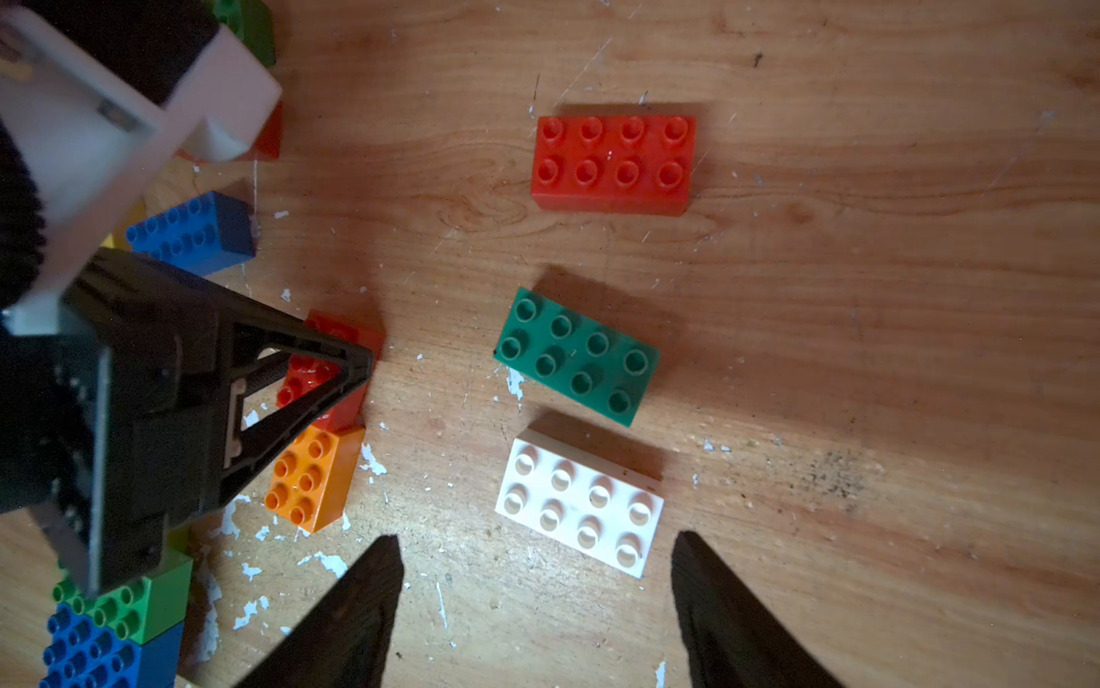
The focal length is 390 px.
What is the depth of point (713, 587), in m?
0.08
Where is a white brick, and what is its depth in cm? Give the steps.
Position in the image: (580, 504)
Edges: (504, 472), (654, 532)
Apparent size = √((654 - 504)² + (532 - 472)²) = 162 px
Physical size ≈ 6.4 cm
Distance = focal length × physical size / apparent size = 390 × 6.4 / 162 = 15.4 cm
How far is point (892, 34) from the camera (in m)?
0.15
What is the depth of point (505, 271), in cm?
18.7
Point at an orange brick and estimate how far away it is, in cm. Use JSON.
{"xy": [311, 475], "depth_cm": 19.1}
